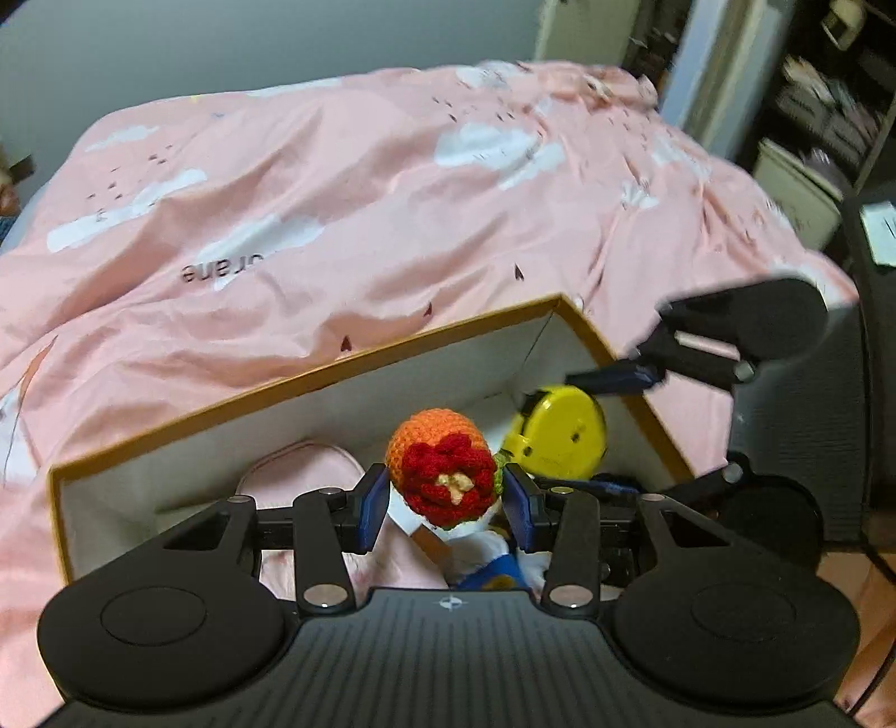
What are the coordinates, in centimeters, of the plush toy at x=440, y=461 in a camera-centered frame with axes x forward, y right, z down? (13.2, -0.3, 2.7)
